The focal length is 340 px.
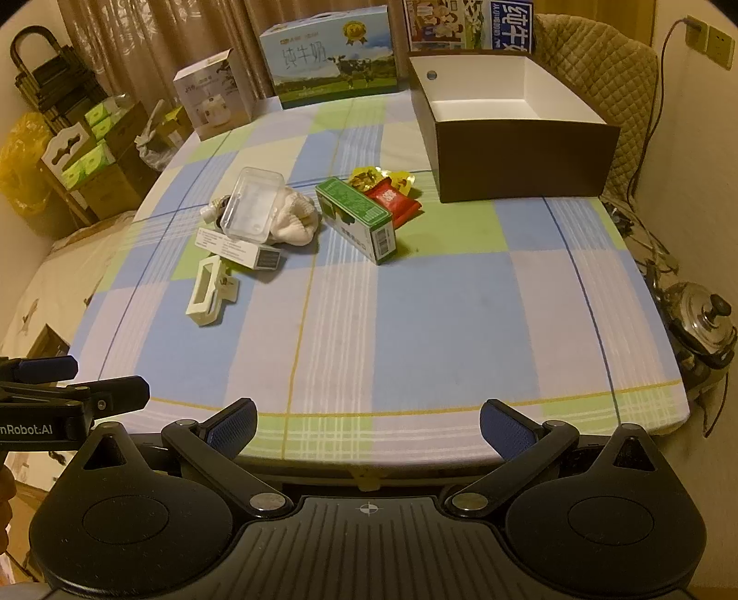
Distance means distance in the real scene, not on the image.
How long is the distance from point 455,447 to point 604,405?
0.142m

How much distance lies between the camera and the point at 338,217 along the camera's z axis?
1.251ft

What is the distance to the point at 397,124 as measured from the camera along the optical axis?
557 mm

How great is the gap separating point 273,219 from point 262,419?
0.757 ft

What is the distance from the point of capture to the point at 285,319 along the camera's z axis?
1.172 ft

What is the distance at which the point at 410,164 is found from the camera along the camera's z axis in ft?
1.573

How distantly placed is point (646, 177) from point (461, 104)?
0.670m

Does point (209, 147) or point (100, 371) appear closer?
point (100, 371)

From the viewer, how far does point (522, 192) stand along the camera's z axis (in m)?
0.397

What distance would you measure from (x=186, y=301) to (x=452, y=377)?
33.3 cm

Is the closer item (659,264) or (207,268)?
(207,268)

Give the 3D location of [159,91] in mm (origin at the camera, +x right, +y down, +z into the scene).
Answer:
(-1123, -1231, 1297)

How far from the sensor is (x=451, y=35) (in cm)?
54.1

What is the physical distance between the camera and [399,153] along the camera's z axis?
500mm

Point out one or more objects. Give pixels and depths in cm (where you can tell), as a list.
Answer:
- open brown box [511,125]: 31.6 cm
- quilted chair [595,60]
- metal pot [704,318]
- clear plastic case [251,206]
- white appliance box [217,95]: 59.1 cm
- green carton [357,218]: 34.6 cm

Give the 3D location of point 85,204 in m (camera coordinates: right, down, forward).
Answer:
(-1.227, -0.499, 1.054)

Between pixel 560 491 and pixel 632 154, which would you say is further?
pixel 632 154

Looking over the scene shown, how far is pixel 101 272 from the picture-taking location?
94.6 centimetres
